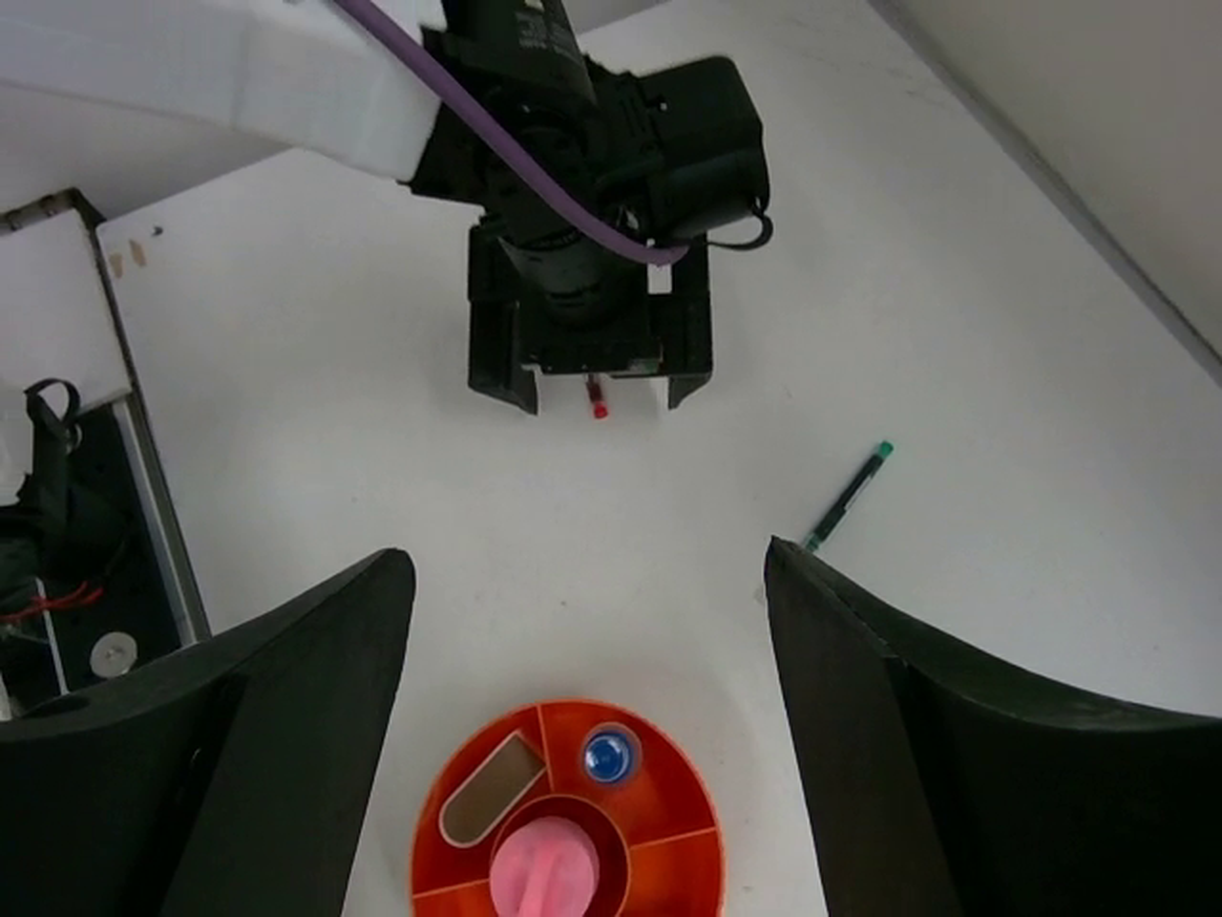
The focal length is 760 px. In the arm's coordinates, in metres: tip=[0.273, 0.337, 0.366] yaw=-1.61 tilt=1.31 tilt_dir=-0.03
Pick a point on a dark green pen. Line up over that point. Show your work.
Dark green pen: at (825, 526)
Where the gripper would land: (615, 711)
Gap right in the image ≈ 0.137 m
Gap up in the image ≈ 0.124 m
Image right, in the arm's axes = (cos(yaw), sin(yaw)) = (cos(-1.61), sin(-1.61)) = (-0.039, -0.999)
Image up, in the arm's axes = (-sin(yaw), cos(yaw)) = (0.999, -0.039)
Move = gap right × image right + gap up × image up = 0.137 × (-0.039, -0.999) + 0.124 × (0.999, -0.039) = (0.119, -0.142) m
New position = tip + move = (0.273, 0.337) + (0.119, -0.142) = (0.392, 0.195) m
Length of the move = √(0.119² + (-0.142)²) = 0.185 m
Lined up before the move (within 0.02 m)? 0.185 ≥ 0.02, so no
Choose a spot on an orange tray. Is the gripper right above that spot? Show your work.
Orange tray: at (663, 835)
Where the gripper would land: (615, 711)
Gap right in the image ≈ 0.022 m
Gap up in the image ≈ -0.056 m
Image right, in the arm's axes = (cos(yaw), sin(yaw)) = (cos(-1.61), sin(-1.61)) = (-0.039, -0.999)
Image up, in the arm's axes = (-sin(yaw), cos(yaw)) = (0.999, -0.039)
Move = gap right × image right + gap up × image up = 0.022 × (-0.039, -0.999) + (-0.056) × (0.999, -0.039) = (-0.057, -0.020) m
New position = tip + move = (0.273, 0.337) + (-0.057, -0.020) = (0.216, 0.317) m
Length of the move = √((-0.057)² + (-0.020)²) = 0.060 m
Lined up (within 0.02 m)? 0.060 ≥ 0.02, so no
